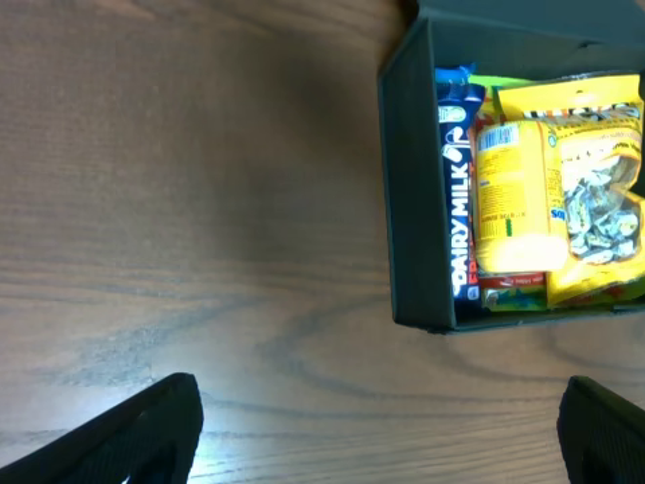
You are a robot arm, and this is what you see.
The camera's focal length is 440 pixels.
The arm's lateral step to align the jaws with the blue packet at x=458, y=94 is 2.0 inches right.
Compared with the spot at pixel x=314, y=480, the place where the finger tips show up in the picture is higher.
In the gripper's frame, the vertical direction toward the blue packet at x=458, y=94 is up.
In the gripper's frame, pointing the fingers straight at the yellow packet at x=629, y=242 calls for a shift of 6.9 inches right and 2.4 inches down.
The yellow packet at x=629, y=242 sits 11.9 inches from the camera.
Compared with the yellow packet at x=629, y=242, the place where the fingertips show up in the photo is lower.
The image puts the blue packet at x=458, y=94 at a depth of 10.7 inches.
